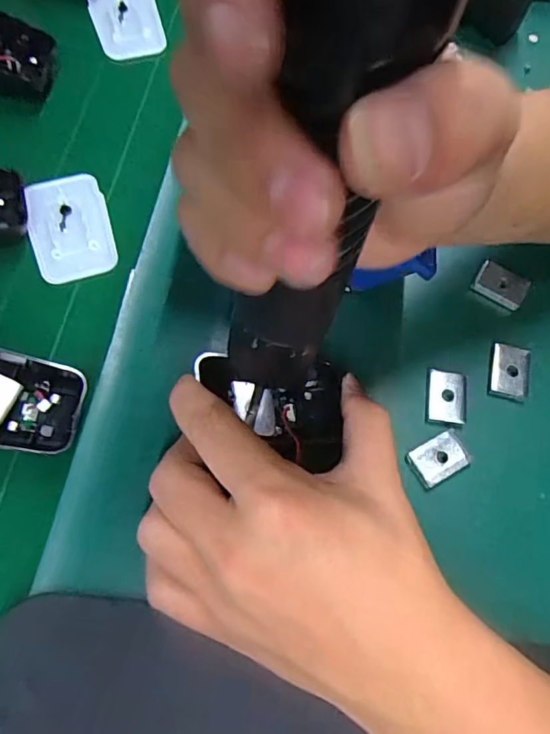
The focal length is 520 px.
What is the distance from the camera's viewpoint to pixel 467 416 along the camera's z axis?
10.58 inches

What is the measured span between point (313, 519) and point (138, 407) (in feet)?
0.430

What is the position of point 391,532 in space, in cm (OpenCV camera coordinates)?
(4.2, 6.0, 18.9)

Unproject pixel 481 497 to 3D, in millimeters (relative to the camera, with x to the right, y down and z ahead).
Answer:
(101, 64, 255)

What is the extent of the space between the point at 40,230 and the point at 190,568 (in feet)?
0.692

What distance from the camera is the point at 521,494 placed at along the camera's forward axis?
0.260 metres

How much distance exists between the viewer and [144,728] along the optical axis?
0.699 ft

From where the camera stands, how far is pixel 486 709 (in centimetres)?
16.6

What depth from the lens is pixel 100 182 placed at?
0.313 m

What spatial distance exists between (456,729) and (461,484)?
0.111 m

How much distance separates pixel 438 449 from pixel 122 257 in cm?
20.0

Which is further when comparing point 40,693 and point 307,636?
point 40,693

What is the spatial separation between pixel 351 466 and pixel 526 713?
9.6 cm

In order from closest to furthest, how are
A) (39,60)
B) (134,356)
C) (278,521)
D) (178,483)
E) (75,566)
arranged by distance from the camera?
(278,521) → (178,483) → (75,566) → (134,356) → (39,60)

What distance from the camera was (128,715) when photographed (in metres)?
0.214

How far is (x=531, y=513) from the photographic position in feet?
0.843

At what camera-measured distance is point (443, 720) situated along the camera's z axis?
169 millimetres

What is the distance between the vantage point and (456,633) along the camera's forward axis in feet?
0.579

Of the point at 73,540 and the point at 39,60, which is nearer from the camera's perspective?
the point at 73,540

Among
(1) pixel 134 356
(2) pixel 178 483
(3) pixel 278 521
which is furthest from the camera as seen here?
(1) pixel 134 356

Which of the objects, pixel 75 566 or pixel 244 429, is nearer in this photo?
pixel 244 429

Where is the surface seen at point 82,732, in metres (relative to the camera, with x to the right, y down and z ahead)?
(-0.077, 0.146, 0.209)

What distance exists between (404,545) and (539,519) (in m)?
0.107
